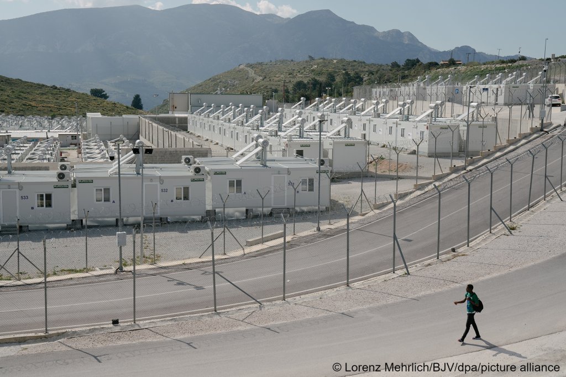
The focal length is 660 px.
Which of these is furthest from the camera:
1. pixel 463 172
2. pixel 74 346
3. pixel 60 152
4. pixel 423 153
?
pixel 60 152

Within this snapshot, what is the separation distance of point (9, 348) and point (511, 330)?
11874 mm

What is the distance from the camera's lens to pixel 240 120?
65.8 metres

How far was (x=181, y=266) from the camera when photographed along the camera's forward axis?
2422 centimetres

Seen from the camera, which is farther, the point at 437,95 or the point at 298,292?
the point at 437,95

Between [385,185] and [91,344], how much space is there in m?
27.0

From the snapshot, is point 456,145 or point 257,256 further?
point 456,145

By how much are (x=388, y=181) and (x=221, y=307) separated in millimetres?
24574

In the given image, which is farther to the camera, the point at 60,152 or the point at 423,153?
the point at 60,152

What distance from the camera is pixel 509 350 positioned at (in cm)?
1451

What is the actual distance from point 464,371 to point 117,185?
21.9 meters

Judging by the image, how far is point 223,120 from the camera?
7019 centimetres

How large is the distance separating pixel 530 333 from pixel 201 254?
13920 mm

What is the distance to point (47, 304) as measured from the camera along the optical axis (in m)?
19.6

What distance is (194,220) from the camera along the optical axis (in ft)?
108

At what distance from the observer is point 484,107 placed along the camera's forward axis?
6638 cm

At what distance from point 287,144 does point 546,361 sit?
106 ft

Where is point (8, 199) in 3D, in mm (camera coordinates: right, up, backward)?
(-12582, -507, -30297)

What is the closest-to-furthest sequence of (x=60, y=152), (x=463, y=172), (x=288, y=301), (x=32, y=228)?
(x=288, y=301)
(x=32, y=228)
(x=463, y=172)
(x=60, y=152)

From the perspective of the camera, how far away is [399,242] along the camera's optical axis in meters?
26.4

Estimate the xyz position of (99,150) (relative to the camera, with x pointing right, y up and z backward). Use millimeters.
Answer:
(-14626, 3044, -52750)

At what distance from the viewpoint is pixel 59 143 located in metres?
61.6

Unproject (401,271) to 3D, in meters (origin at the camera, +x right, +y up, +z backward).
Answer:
(3.88, -2.73, -21.64)
